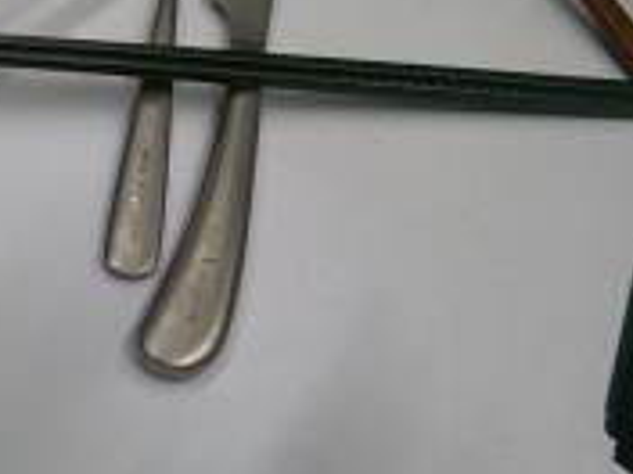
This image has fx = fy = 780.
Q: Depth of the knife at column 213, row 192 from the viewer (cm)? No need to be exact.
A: 20
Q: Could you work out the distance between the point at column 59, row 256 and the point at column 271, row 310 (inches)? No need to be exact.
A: 2
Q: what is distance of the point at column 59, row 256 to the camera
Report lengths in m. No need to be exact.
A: 0.18
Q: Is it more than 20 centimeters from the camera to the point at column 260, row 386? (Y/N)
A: N
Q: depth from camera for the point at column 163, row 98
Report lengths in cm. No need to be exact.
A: 21
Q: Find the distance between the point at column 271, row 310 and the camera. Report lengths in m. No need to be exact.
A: 0.18
